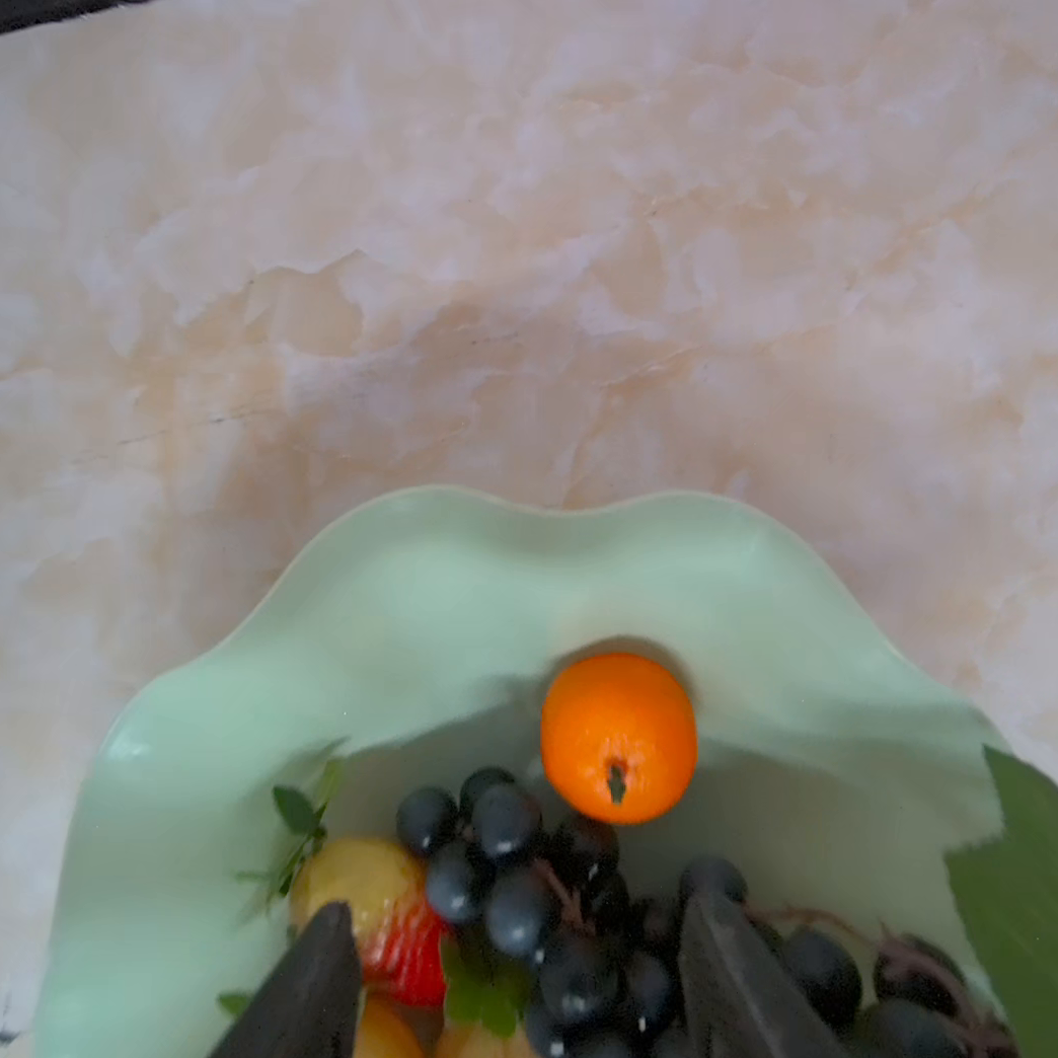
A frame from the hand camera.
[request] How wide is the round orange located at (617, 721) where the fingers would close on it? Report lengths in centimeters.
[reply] Roughly 4.0 centimeters
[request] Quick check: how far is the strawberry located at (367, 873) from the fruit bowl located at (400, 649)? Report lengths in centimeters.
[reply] Roughly 5.5 centimeters
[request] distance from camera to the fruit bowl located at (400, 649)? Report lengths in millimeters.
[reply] Roughly 173 millimeters
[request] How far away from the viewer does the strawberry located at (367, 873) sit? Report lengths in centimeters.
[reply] Roughly 17.5 centimeters
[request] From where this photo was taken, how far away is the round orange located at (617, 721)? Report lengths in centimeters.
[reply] Roughly 17.4 centimeters
